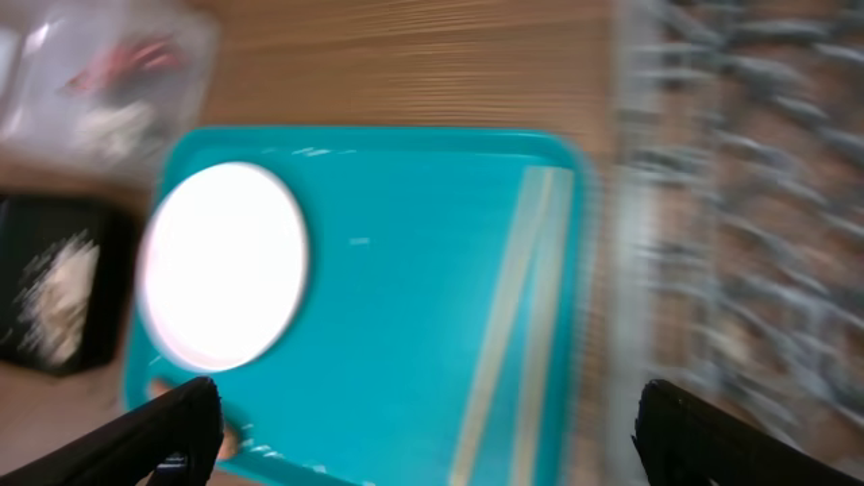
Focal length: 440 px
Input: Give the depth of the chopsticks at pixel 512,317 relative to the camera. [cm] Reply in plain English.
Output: Measured from the camera, the chopsticks at pixel 512,317 are 31.7 centimeters away.
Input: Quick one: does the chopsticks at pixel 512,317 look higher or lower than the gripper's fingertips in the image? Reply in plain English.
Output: In the image, the chopsticks at pixel 512,317 appears higher than the gripper's fingertips.
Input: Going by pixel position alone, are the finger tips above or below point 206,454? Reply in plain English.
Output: In the picture, the finger tips are above point 206,454.
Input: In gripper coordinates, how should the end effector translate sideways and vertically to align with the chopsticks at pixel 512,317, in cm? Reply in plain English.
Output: The alignment correction needed for the chopsticks at pixel 512,317 in the gripper's frame is 5.9 centimeters right and 11.1 centimeters down.
